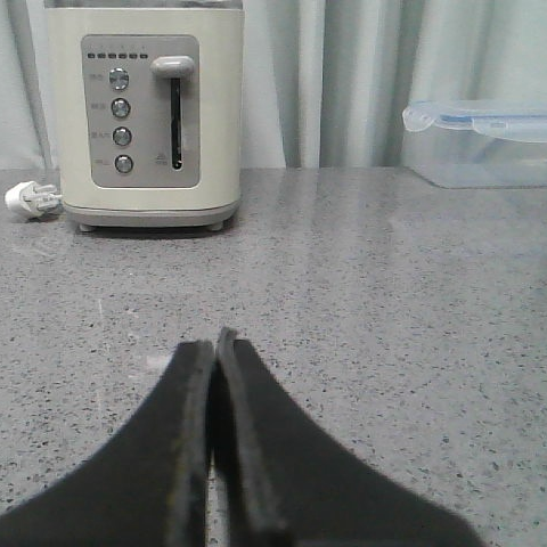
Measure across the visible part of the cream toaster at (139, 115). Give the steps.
True span ≈ 14.0 cm
Endpoints: (55, 115), (239, 115)
Apparent span = 239 - 55 = 184 px
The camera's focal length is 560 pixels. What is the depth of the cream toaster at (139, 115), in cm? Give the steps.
Distance = focal length × true span / apparent span = 560 × 14.0 / 184 = 42.6 cm
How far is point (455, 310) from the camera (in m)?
0.34
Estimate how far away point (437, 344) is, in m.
0.30
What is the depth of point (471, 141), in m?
0.57
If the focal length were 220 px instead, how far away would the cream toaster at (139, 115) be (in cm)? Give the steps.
Distance = focal length × true span / apparent span = 220 × 14.0 / 184 = 16.7 cm
